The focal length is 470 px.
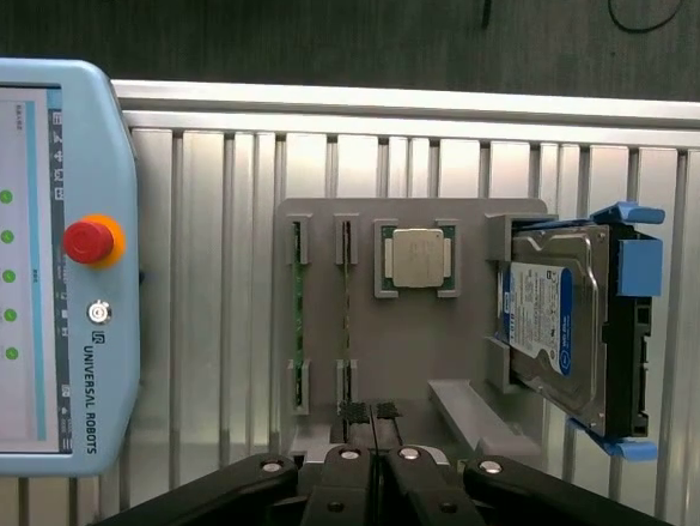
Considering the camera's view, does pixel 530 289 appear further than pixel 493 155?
No

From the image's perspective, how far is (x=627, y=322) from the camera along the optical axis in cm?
21.9

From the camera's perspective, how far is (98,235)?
30.8 cm

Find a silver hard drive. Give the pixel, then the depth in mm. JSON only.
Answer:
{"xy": [559, 324], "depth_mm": 262}

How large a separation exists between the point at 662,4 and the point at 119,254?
152.3cm

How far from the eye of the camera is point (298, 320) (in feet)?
1.151

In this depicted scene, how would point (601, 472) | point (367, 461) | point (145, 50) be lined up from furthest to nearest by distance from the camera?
point (145, 50) → point (601, 472) → point (367, 461)

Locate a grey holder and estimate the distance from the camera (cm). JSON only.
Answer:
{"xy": [446, 336], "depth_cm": 36.6}

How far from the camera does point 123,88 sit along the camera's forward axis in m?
0.359

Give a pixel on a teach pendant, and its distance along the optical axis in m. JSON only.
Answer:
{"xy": [53, 263], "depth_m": 0.330}

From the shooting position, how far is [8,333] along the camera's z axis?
334 mm

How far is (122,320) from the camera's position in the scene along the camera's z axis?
0.331 m

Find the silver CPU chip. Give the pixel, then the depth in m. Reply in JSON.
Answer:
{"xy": [418, 260], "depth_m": 0.350}

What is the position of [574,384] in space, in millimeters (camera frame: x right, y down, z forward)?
(118, 63, 244)

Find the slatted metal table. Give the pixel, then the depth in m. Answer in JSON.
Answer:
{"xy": [218, 288], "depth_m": 0.369}

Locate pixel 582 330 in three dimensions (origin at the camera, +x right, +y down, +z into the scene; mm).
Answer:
(118, 34, 237)

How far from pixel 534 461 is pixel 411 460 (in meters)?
0.156

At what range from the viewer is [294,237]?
1.114 feet

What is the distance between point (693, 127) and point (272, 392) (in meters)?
0.400

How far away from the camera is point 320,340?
36.3cm

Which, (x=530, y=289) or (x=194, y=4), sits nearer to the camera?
(x=530, y=289)

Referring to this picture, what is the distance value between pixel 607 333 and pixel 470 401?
0.415 ft
